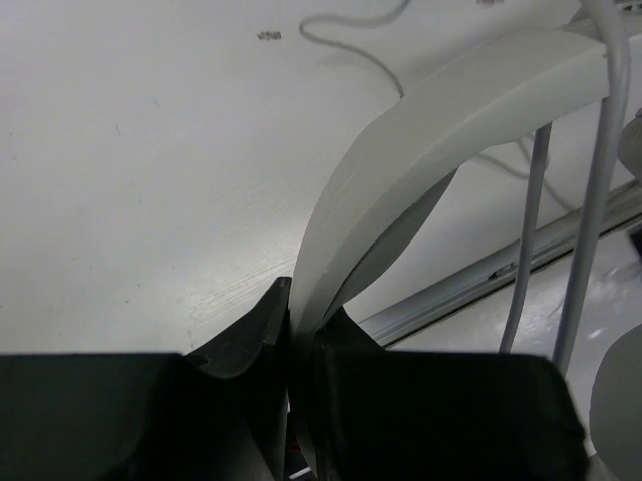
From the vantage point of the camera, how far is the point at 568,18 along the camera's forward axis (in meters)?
0.487

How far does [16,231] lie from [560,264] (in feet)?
2.320

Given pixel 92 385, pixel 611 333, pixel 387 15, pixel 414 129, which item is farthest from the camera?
pixel 387 15

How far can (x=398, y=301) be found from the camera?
489mm

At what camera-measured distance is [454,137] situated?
0.072 m

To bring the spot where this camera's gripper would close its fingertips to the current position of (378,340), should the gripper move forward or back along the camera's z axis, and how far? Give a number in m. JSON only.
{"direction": "forward", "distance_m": 0.341}

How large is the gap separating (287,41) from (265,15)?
48 millimetres

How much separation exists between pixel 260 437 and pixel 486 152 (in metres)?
0.499

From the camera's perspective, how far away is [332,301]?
9.2cm

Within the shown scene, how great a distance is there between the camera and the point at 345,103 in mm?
505

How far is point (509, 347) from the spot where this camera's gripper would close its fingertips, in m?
0.382

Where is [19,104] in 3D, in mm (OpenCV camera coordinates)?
(-417, -193, 539)

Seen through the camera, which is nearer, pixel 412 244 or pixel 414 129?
pixel 414 129

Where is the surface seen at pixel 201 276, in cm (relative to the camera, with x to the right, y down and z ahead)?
(-15.5, 4.1, 50.9)

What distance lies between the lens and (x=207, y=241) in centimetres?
51.0

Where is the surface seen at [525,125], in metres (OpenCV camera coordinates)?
(0.036, -0.021, 0.069)

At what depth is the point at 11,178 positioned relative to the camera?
53.4cm

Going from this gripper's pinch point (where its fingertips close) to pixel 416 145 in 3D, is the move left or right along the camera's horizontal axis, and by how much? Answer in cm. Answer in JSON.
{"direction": "right", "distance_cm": 2.5}

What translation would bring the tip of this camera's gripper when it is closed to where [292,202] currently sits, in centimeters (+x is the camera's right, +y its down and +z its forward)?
(-3.0, -6.9, 35.5)

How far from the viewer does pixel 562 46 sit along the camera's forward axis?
0.070 m

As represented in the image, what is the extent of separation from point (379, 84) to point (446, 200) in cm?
17.2

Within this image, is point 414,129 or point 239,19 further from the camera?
point 239,19

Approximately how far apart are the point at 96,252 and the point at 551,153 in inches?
23.51

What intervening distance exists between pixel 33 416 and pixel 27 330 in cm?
62.4

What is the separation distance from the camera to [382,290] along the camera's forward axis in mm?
491

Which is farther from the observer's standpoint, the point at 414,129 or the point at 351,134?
the point at 351,134

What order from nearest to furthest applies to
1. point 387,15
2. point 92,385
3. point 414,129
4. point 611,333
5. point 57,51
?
point 92,385
point 414,129
point 611,333
point 387,15
point 57,51
